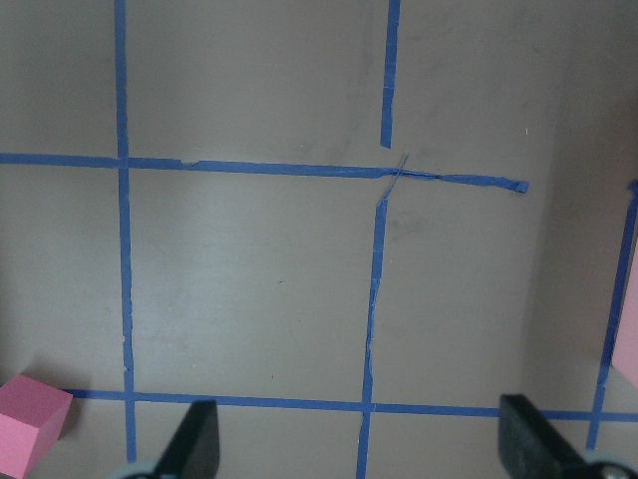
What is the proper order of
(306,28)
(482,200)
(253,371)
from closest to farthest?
(306,28) < (482,200) < (253,371)

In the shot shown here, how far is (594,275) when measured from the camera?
0.448 meters

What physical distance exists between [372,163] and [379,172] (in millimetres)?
11

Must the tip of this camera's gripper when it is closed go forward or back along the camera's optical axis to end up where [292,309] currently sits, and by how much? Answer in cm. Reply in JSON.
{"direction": "forward", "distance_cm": 29.7}

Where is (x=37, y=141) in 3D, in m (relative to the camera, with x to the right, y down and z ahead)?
(-0.263, -0.093, 0.429)

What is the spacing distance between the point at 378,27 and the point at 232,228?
224 millimetres

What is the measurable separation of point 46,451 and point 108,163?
0.294 metres

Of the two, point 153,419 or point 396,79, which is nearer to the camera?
point 396,79

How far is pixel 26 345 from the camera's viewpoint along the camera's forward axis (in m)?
0.466

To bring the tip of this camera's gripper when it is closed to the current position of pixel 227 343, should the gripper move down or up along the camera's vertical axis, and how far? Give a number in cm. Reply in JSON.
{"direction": "down", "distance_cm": 4.5}

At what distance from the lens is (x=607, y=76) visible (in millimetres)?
414

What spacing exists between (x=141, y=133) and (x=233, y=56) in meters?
0.110

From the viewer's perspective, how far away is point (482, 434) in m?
0.481

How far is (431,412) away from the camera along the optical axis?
1.564 feet

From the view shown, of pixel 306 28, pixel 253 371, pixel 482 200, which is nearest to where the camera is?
pixel 306 28

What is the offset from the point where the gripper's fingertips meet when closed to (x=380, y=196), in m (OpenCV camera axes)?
(0.044, -0.100, 0.275)

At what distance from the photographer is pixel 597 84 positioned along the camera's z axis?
16.36 inches

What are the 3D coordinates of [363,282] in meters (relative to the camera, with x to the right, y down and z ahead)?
(0.042, 0.041, 0.452)

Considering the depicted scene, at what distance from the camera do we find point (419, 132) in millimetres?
425

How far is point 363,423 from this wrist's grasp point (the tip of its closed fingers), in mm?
347

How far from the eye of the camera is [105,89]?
0.419 meters

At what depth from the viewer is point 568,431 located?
1.573 feet

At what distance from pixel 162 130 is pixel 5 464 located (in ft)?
1.105

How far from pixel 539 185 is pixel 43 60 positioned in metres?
0.469

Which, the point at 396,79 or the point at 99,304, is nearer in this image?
the point at 396,79

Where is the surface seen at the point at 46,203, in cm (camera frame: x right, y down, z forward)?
(-26.1, -3.6, 43.9)

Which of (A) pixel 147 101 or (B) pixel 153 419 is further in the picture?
(B) pixel 153 419
